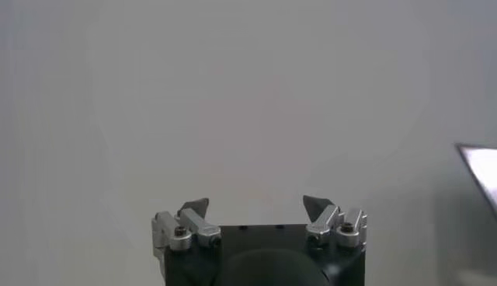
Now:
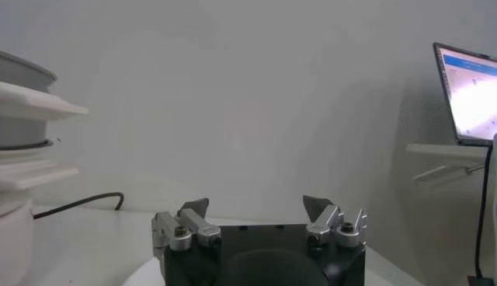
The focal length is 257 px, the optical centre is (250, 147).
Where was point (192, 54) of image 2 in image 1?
[188, 183]
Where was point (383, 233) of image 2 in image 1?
out of view
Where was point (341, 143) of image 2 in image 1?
[371, 267]
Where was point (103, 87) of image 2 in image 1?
[90, 230]
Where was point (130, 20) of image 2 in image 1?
[122, 155]
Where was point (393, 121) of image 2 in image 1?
[428, 232]
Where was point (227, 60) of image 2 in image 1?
[227, 185]
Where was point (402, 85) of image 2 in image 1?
[429, 189]
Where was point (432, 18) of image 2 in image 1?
[443, 113]
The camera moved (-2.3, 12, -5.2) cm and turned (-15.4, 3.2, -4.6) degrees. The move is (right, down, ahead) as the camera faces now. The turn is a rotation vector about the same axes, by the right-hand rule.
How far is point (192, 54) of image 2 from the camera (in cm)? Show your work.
Match in image 1: (188, 183)
Lens distortion: small
Corrected for the turn = (188, 183) rotated by (15.4, -3.2, 4.6) degrees = (172, 108)
Disparity in y = 108 - 54 = 54 px
Pixels from centre = 108 - 147 = -39 px
Depth = (focal length · move down - pixels from centre · move ahead) / disparity = (257 · 12 - (-39) · (-5.2)) / 54 = (3084 - 202.8) / 54 = 2881.2 / 54 = 53.4 cm
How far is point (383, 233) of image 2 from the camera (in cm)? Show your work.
Match in image 1: out of view, so can't triangulate
Depth by eye ≈ 64.4 cm
